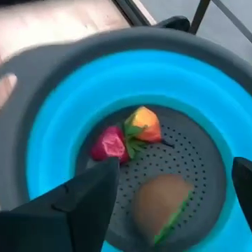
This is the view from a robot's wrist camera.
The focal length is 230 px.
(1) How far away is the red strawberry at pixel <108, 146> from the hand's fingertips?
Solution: Around 0.096 m
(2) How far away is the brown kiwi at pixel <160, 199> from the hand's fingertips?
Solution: Around 0.067 m
